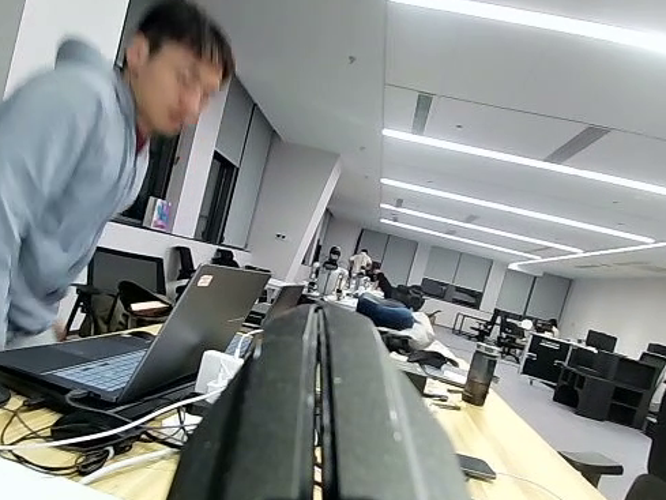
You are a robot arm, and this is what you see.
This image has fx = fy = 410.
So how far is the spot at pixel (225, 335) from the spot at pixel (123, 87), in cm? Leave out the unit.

56.4

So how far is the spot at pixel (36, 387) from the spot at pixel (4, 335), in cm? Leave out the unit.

26.6

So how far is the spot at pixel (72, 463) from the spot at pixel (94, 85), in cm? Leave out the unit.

69.9

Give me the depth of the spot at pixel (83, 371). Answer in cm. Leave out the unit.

63.9

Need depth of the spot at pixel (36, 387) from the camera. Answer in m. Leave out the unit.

0.572

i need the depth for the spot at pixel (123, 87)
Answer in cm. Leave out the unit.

89.2

